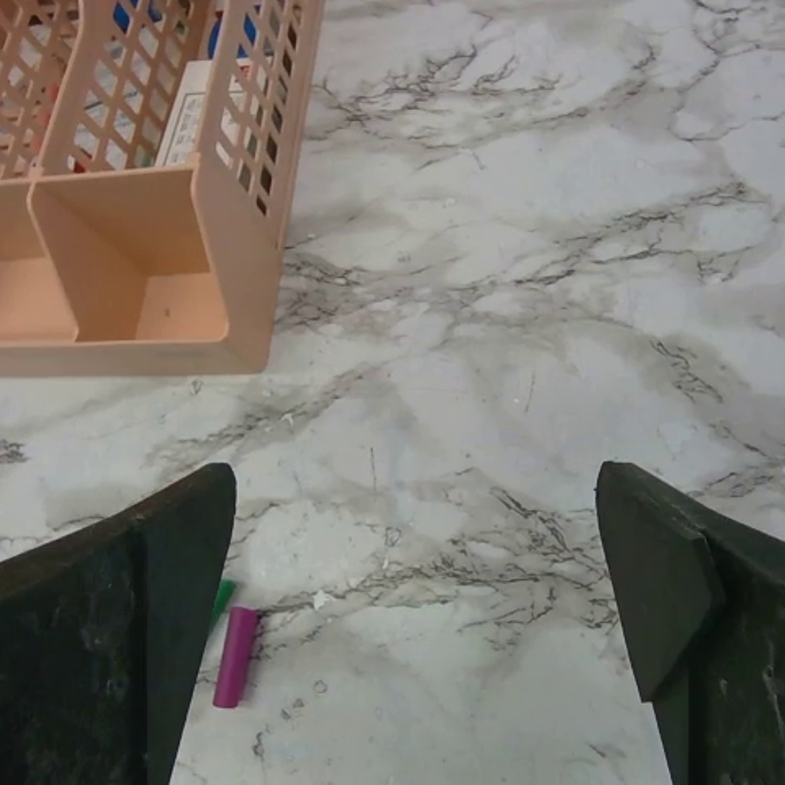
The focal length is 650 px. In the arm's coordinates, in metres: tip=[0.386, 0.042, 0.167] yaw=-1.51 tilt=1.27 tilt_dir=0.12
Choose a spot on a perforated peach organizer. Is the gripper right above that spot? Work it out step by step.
Perforated peach organizer: at (72, 260)
Spot straight below the gripper: (489, 561)
Gap right in the picture ≈ -0.192 m
Gap up in the picture ≈ 0.141 m
Picture right, in the arm's axes = (cos(yaw), sin(yaw)) = (cos(-1.51), sin(-1.51)) = (0.061, -0.998)
Picture up, in the arm's axes = (-sin(yaw), cos(yaw)) = (0.998, 0.061)
Move = gap right * picture right + gap up * picture up = -0.192 * (0.061, -0.998) + 0.141 * (0.998, 0.061) = (0.129, 0.200) m
Target = tip + move = (0.386, 0.042) + (0.129, 0.200) = (0.515, 0.242) m
Distance to move = sqrt(0.129^2 + 0.200^2) = 0.238 m
Lined up (within 0.02 m)? 0.238 >= 0.02, so no
